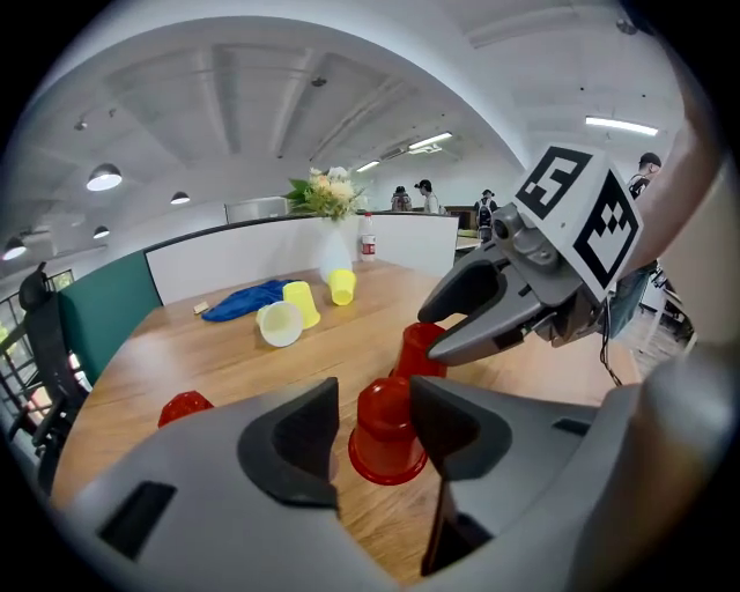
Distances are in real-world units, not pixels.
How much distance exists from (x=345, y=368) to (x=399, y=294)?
0.270 meters

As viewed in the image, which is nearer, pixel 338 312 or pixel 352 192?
pixel 338 312

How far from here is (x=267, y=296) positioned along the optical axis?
16.07 inches

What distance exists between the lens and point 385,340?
0.281 metres

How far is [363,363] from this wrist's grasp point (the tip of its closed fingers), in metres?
0.135

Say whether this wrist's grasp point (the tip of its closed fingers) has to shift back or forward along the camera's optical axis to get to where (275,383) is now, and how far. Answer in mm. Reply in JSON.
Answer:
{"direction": "forward", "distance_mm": 88}

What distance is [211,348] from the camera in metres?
0.247

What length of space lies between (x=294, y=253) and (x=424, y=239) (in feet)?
2.589

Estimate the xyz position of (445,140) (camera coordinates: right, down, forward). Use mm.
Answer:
(1851, -3785, 3250)

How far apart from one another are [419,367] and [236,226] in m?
0.704

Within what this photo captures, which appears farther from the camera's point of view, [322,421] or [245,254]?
[245,254]

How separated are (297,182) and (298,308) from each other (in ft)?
1.110

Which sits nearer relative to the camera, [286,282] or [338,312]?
[338,312]

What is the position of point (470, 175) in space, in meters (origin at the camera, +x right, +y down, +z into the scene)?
(2.569, -3.078, 3.616)

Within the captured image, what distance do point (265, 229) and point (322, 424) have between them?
687 mm

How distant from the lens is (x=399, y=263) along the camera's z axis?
0.997 meters

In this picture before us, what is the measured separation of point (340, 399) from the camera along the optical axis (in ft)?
0.596

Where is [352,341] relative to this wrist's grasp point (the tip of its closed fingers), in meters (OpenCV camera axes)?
(-0.038, 0.025, 0.171)

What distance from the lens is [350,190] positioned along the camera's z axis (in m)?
0.412

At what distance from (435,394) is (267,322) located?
256 millimetres

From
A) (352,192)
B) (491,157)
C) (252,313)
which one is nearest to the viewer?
(252,313)

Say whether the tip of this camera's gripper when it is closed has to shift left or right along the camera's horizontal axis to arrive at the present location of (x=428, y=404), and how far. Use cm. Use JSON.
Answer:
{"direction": "right", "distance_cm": 2.0}

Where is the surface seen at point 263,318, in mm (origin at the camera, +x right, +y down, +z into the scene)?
(-163, 37, 239)

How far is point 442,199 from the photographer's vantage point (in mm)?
4314

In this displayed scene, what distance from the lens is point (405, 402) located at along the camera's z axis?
0.318ft

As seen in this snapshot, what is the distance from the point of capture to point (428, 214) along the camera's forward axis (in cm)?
101.2

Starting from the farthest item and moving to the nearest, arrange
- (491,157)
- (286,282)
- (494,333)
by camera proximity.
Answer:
(491,157) → (286,282) → (494,333)
